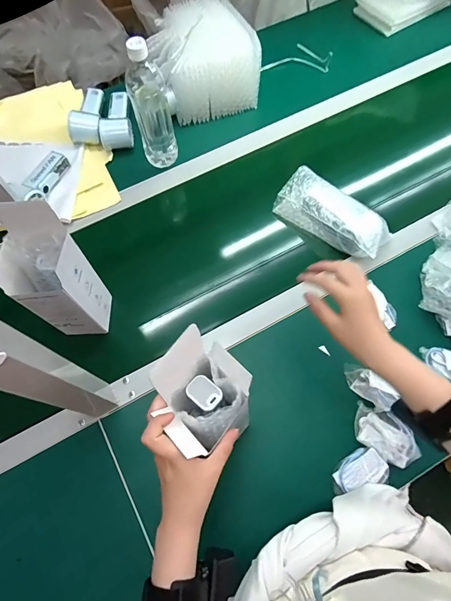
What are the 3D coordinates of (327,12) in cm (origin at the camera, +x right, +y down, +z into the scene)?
(26.1, -73.8, 93.9)

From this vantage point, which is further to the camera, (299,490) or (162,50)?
(162,50)

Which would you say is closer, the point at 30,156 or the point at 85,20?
the point at 30,156

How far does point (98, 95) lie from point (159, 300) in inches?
20.12

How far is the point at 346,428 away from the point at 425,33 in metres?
0.978

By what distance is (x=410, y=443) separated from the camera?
1.666ft

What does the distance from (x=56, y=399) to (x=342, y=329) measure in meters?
0.336

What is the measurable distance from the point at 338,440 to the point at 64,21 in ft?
5.166

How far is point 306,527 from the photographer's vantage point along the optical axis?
0.385 meters

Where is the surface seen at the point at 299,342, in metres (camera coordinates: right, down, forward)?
(0.122, 0.070, 0.582)

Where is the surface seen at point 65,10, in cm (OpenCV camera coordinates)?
(-55.2, -99.5, 125.5)

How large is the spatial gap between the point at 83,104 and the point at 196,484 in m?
0.770

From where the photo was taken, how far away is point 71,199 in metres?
0.693

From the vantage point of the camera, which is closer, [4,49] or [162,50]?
[162,50]

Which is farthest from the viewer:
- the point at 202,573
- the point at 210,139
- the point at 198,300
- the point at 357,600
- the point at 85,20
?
the point at 85,20

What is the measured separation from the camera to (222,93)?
0.737 m

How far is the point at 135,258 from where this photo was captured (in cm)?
88.2

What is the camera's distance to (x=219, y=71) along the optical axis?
2.282 feet

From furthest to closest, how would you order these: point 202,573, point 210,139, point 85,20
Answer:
point 85,20 → point 210,139 → point 202,573

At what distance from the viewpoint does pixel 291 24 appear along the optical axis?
97.9 centimetres

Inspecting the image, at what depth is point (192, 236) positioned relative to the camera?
3.458 feet

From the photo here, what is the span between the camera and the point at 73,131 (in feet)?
2.367

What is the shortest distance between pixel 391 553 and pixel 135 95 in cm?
74.9
